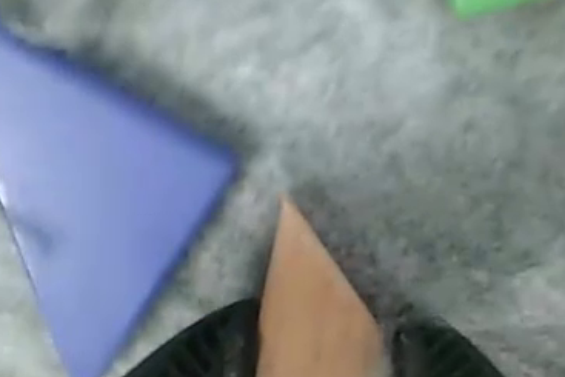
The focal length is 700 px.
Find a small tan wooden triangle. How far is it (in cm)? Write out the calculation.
Position in the image: (305, 308)
Endpoints: (258, 331), (382, 357)
Size in pixels = sqrt((382 - 258)**2 + (357 - 331)**2) = 127 px
Real size ~ 2.1 cm
Depth = focal length * real size / size in pixels = 700 * 2.1 / 127 = 11.6 cm
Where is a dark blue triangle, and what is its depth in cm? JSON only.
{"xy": [83, 206], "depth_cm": 10.4}
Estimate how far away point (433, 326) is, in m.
0.12
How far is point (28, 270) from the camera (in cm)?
10.7
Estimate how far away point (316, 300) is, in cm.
11.0
